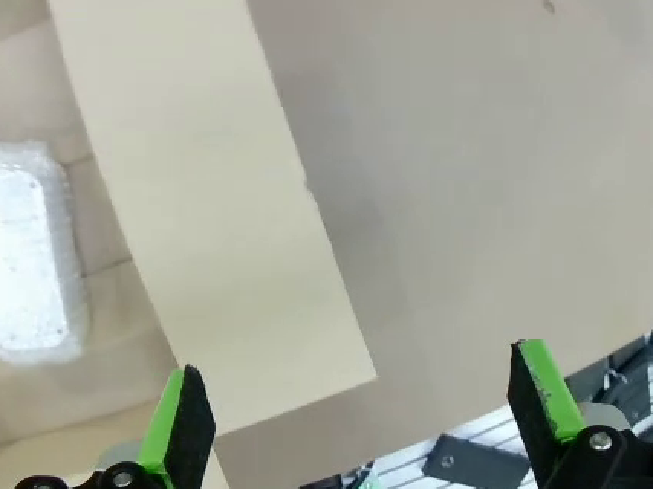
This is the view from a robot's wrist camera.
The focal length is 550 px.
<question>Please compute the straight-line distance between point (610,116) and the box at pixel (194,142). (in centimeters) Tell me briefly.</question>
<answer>The distance of point (610,116) from the box at pixel (194,142) is about 39.4 cm.</answer>
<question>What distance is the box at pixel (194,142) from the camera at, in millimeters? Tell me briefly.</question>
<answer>In this image, the depth of the box at pixel (194,142) is roughly 327 mm.</answer>
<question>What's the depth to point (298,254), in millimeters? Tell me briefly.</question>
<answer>Measured from the camera, point (298,254) is 347 mm away.</answer>
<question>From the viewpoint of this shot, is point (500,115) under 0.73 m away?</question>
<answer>Yes.</answer>
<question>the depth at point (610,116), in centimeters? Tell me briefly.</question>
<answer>The z-distance from the camera to point (610,116) is 48.0 cm.</answer>
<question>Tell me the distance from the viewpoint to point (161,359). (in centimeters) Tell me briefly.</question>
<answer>Point (161,359) appears at a camera distance of 45.0 cm.</answer>
